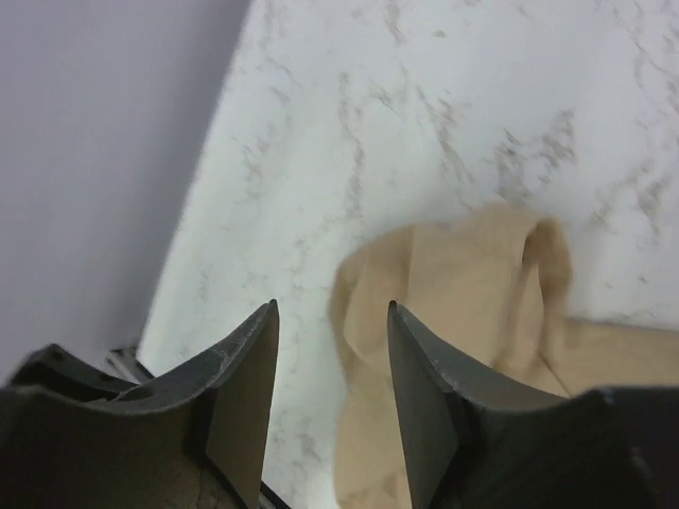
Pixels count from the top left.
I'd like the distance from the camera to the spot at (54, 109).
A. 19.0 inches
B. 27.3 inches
A. 19.0 inches
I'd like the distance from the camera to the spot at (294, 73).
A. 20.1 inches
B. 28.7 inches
A. 20.1 inches
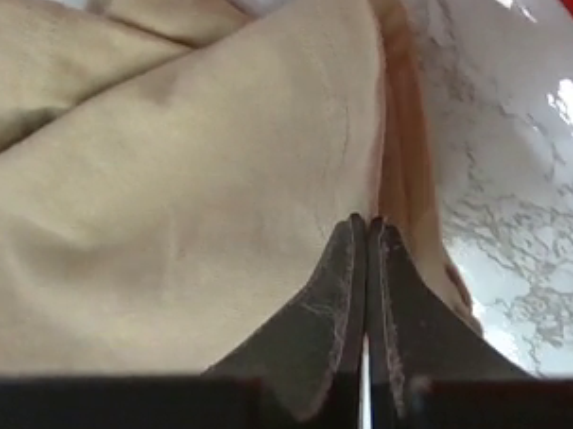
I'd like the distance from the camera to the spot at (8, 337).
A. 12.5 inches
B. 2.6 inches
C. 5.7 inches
A. 12.5 inches
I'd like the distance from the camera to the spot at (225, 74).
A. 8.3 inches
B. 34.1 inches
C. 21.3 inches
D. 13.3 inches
A. 8.3 inches
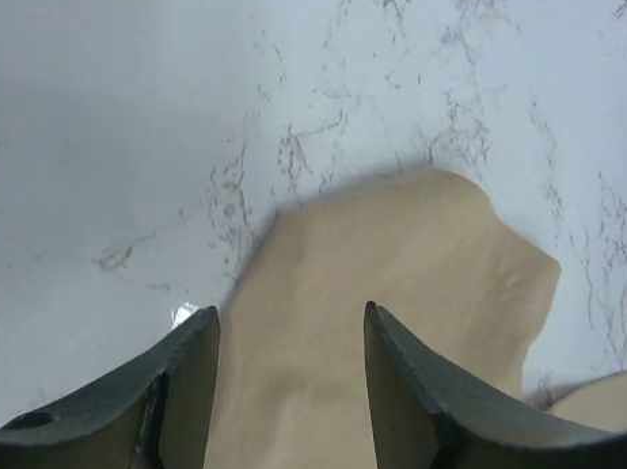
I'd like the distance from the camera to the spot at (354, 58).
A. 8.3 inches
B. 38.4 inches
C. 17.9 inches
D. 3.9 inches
A. 8.3 inches
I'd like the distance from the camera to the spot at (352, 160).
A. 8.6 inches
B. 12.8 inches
A. 8.6 inches
